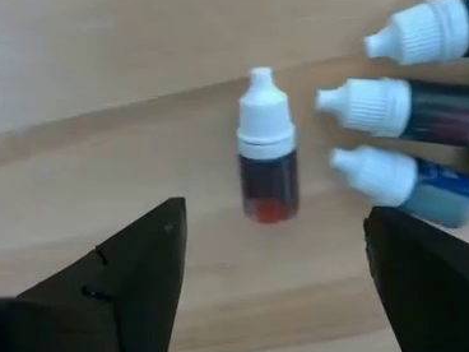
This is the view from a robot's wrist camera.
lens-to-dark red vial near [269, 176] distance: 13cm
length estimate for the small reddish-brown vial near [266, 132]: 5cm
